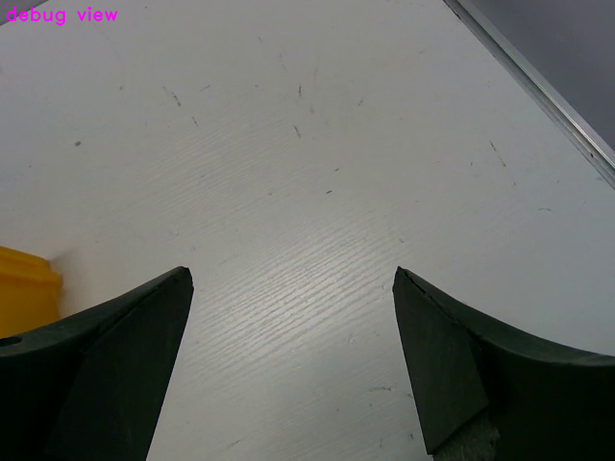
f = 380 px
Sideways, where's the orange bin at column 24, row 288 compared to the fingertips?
22.1 centimeters left.

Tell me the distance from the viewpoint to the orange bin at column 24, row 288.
Around 29.8 centimeters.

